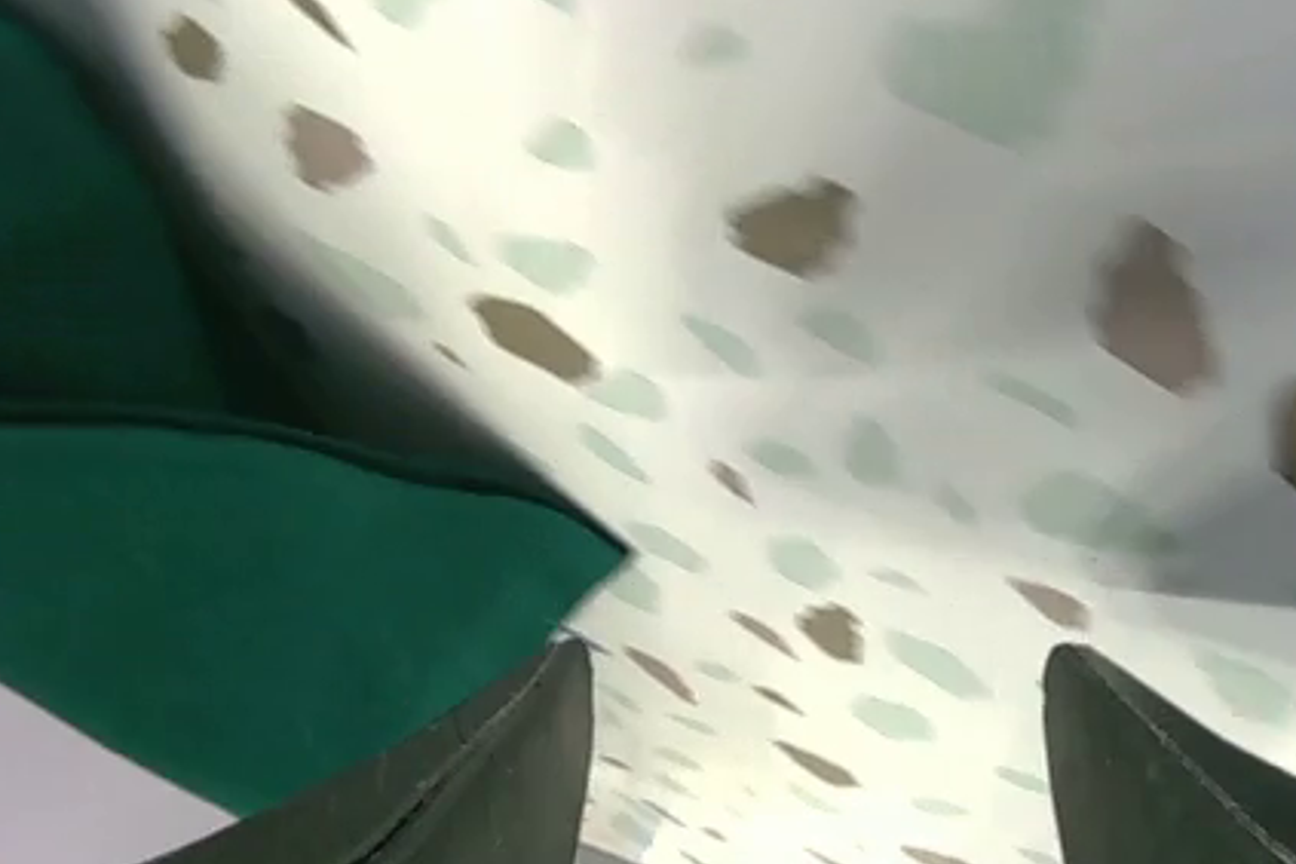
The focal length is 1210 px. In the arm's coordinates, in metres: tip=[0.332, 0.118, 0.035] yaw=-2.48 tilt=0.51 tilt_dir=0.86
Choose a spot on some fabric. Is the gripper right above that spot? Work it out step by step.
Fabric: at (78, 476)
Where the gripper would land: (916, 508)
Offset right in the picture ≈ -0.116 m
Offset up in the picture ≈ -0.010 m, after correcting for the viewing angle (in raw pixels, the point is above the landing spot)
Picture right, in the arm's axes = (cos(yaw), sin(yaw)) = (cos(-2.48), sin(-2.48)) = (-0.789, -0.614)
Picture up, in the arm's axes = (-sin(yaw), cos(yaw)) = (0.614, -0.789)
Move = offset right × picture right + offset up × picture up = -0.116 × (-0.789, -0.614) + (-0.010) × (0.614, -0.789) = (0.085, 0.079) m
Goal = tip + move = (0.332, 0.118) + (0.085, 0.079) = (0.417, 0.197) m
Distance to move = √(0.085² + 0.079²) = 0.116 m
Lined up (within 0.02 m)? 0.116 ≥ 0.02, so no
